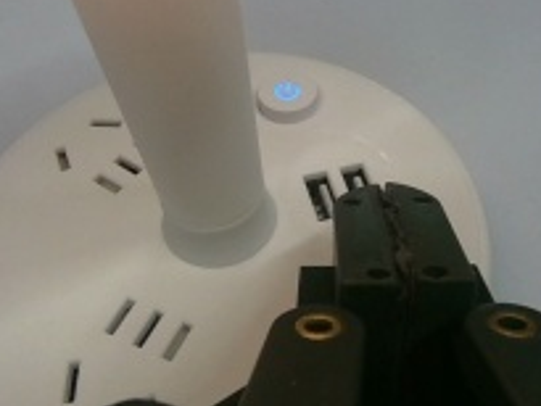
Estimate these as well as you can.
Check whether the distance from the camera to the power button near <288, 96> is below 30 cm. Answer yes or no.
yes

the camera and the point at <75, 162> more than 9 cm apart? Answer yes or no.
yes

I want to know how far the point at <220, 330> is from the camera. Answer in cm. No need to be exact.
11

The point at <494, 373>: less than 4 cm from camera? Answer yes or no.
no

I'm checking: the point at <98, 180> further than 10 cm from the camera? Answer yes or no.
yes

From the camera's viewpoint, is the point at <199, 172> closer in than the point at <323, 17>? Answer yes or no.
yes

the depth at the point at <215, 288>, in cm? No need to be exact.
12

